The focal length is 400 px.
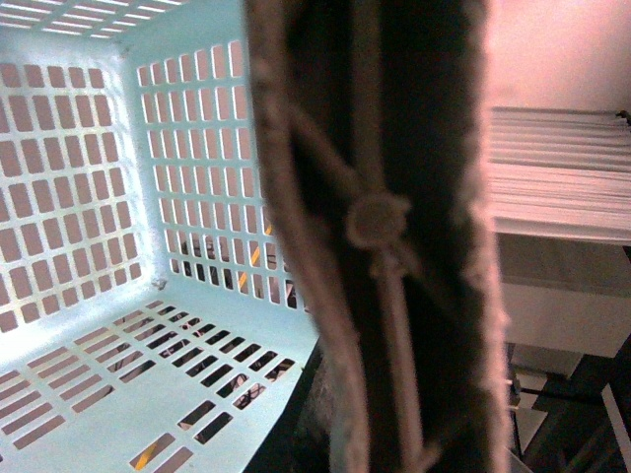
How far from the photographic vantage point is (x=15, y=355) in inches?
10.43

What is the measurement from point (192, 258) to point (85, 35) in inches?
6.74

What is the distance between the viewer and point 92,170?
0.933 ft

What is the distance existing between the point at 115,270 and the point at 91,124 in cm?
11.3

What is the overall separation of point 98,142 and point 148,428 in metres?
0.199

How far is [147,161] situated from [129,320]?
0.410ft

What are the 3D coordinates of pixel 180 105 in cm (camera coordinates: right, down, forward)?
(-9.6, -9.8, 28.3)

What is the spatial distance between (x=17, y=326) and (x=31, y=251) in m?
0.052

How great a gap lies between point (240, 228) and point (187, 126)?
0.081m

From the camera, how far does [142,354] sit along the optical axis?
0.885ft

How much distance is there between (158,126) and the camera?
0.291 meters

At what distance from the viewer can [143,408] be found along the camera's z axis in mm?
234

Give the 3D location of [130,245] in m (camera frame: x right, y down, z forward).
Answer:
(-0.149, 0.003, 0.318)

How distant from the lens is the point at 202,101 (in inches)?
10.94

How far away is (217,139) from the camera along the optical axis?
0.273m

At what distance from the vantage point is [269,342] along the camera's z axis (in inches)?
10.82

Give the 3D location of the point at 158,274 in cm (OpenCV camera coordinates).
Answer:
(-13.3, 2.8, 33.4)

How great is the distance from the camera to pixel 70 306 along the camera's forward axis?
29.0 cm
